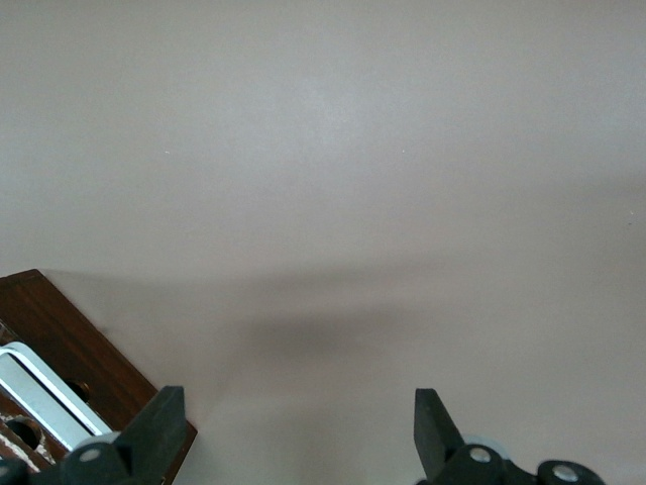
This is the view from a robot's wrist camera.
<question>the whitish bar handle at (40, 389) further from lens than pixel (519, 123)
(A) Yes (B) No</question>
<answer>B</answer>
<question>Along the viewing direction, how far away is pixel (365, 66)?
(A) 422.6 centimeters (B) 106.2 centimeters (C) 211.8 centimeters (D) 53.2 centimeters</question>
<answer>D</answer>
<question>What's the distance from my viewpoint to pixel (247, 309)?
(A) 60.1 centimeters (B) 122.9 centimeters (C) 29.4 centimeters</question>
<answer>A</answer>
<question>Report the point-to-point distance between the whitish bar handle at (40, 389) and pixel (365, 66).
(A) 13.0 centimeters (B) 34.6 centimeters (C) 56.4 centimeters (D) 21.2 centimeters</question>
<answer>C</answer>
